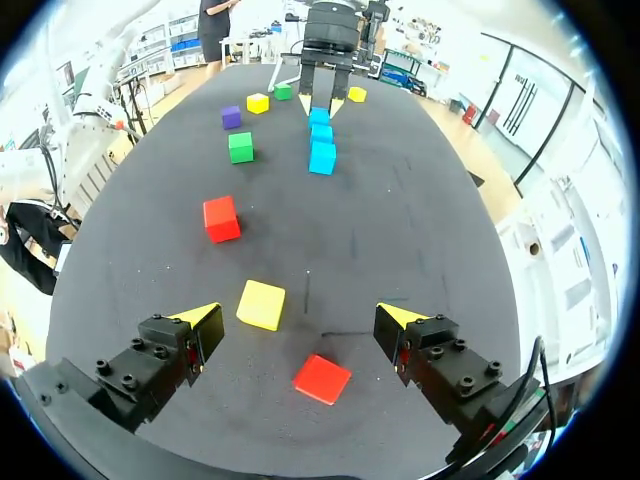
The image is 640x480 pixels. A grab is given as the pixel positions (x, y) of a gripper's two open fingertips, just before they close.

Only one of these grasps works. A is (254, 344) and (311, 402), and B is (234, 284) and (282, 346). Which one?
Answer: B

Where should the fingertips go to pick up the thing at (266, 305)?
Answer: [[233, 301], [294, 318]]

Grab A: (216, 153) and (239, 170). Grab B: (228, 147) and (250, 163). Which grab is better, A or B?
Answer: B

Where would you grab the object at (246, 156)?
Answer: [[223, 156], [260, 151]]

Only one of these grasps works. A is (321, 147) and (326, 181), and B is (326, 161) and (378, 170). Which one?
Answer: A

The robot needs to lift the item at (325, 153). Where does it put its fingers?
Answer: [[302, 160], [339, 165]]

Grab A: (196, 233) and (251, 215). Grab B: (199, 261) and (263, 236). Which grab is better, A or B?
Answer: A

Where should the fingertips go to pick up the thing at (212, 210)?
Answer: [[200, 231], [248, 219]]

